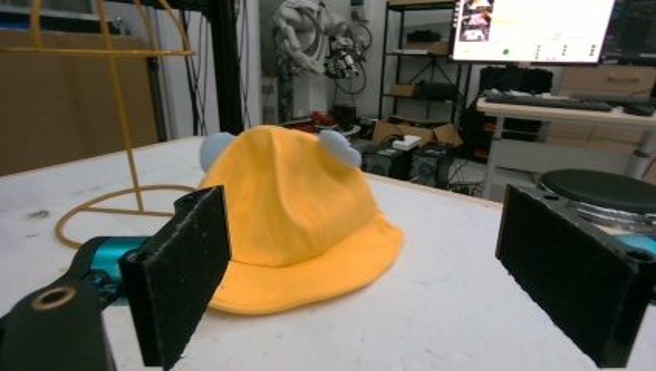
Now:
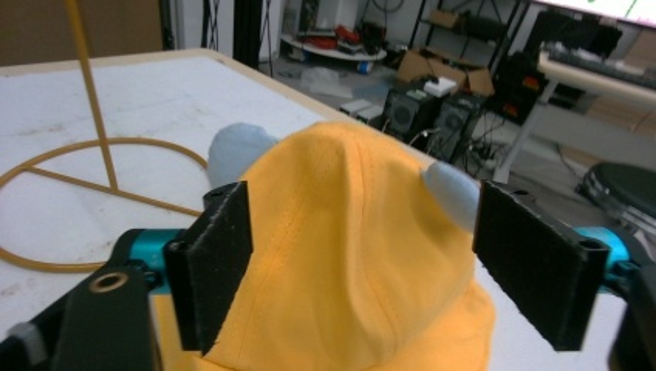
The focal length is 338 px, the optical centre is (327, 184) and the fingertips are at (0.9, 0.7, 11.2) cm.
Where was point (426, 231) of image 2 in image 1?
[331, 175]
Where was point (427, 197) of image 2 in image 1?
[325, 153]
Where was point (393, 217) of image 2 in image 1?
[307, 167]
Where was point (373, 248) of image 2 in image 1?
[298, 185]
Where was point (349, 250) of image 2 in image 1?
[281, 184]
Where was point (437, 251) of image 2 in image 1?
[339, 185]
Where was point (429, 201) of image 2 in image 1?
[327, 156]
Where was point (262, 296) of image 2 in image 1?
[238, 225]
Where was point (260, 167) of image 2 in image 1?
[227, 151]
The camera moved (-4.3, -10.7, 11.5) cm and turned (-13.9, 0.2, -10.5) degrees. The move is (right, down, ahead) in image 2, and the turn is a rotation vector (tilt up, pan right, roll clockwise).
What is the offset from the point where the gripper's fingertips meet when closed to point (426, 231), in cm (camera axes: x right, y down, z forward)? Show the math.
In image 1: (331, 175)
Lens distortion: small
Without the rotation = (331, 175) rotated by (13.9, -0.2, 10.5) degrees = (339, 92)
Disparity in y = 92 − 231 = -139 px
Pixels from centre = 92 − 184 = -92 px
Depth = (focal length × move down − pixels from centre × move ahead) ÷ disparity = (338 × (-10.7) − (-92) × 11.5) ÷ (-139) = (-3616.6 − (-1058)) ÷ (-139) = -2558.6 ÷ (-139) = 18.4 cm
Right of the camera = (x − centre x) × depth ÷ focal length = (426 − 327) × 18.4 ÷ 338 = 5.4 cm
Down from the camera = (y − centre y) × depth ÷ focal length = (231 − 184) × 18.4 ÷ 338 = 2.6 cm
From the fingertips = (right, down, depth) − fingertips = (5.4, 2.6, 18.4) − (0.9, 0.7, 11.2) = (4.5, 1.9, 7.2) cm
Would the fingertips close on that exact spot? no
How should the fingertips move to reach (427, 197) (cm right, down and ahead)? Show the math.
In image 1: (325, 153)
Lens distortion: small
Without the rotation = (325, 153) rotated by (13.9, -0.2, 10.5) degrees = (337, 67)
Disparity in y = 67 − 197 = -130 px
Pixels from centre = 67 − 184 = -117 px
Depth = (focal length × move down − pixels from centre × move ahead) ÷ disparity = (338 × (-10.7) − (-117) × 11.5) ÷ (-130) = (-3616.6 − (-1345.5)) ÷ (-130) = -2271.1 ÷ (-130) = 17.5 cm
Right of the camera = (x − centre x) × depth ÷ focal length = (427 − 327) × 17.5 ÷ 338 = 5.2 cm
Down from the camera = (y − centre y) × depth ÷ focal length = (197 − 184) × 17.5 ÷ 338 = 0.7 cm
From the fingertips = (right, down, depth) − fingertips = (5.2, 0.7, 17.5) − (0.9, 0.7, 11.2) = (4.3, 0.0, 6.3) cm
Would the fingertips close on that exact spot? no
